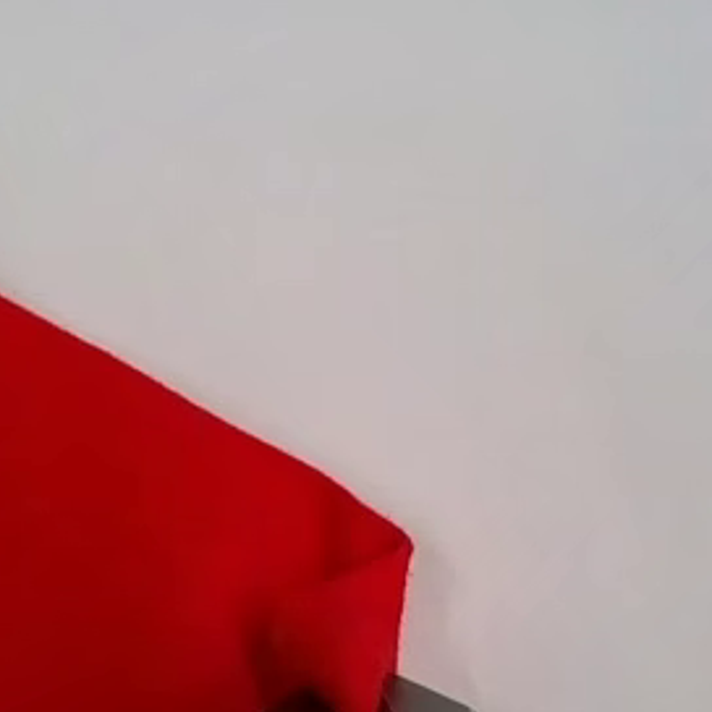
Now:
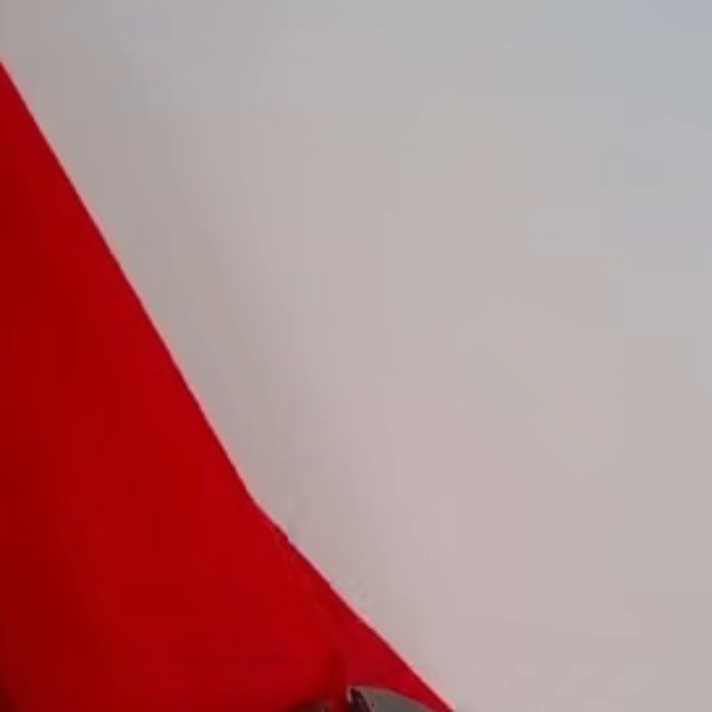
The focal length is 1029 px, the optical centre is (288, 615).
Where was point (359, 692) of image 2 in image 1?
on the gripper
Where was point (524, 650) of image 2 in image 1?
out of view
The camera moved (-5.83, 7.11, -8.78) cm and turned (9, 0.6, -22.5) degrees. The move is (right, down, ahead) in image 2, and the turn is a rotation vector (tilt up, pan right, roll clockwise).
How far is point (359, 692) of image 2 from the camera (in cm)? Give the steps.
In image 1: it moves with the camera, so can't triangulate
Depth ~ 8.3 cm
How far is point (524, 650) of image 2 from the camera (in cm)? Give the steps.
In image 1: out of view, so can't triangulate
Depth ~ 15.2 cm
